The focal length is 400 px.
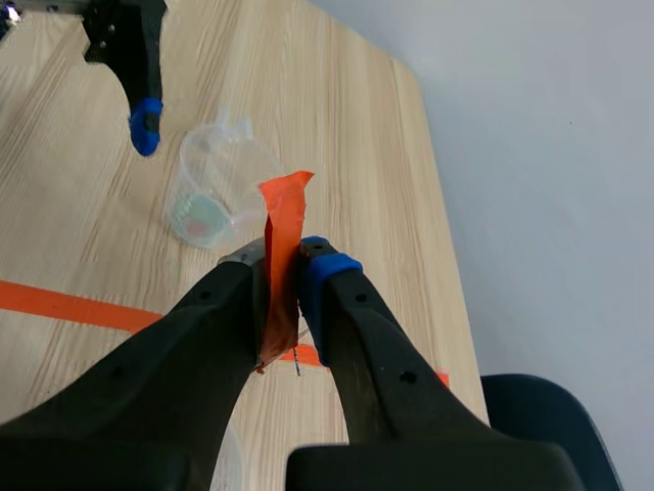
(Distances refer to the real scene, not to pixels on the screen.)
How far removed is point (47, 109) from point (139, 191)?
0.356 feet

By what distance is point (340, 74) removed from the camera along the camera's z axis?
27.02 inches

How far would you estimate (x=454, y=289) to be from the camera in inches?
23.11

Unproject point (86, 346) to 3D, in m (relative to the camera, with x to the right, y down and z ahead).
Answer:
(-0.183, 0.077, 0.294)

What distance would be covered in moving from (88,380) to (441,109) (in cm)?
91.3

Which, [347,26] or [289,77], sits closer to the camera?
[289,77]

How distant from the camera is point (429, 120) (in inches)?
35.36

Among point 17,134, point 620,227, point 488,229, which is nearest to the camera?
point 17,134

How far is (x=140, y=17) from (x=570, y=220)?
90.8cm

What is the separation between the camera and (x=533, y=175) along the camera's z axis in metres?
0.86

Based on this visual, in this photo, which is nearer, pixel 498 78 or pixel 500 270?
pixel 498 78

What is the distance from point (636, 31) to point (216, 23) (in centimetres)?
67.5

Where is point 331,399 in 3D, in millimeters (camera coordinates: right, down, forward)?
(-1, 152, 389)

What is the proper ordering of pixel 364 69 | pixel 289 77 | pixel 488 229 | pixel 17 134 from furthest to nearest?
pixel 488 229 → pixel 364 69 → pixel 289 77 → pixel 17 134

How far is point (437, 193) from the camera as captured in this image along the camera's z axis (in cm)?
68.6

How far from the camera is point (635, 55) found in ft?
2.20

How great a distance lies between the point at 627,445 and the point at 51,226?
1464 millimetres

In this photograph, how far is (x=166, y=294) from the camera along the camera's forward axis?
1.133ft

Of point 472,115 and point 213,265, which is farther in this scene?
point 472,115

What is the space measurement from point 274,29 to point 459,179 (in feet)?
1.75

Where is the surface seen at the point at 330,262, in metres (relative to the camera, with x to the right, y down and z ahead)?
(-0.001, 0.005, 0.104)

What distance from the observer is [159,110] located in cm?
22.6

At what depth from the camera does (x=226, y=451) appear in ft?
1.03
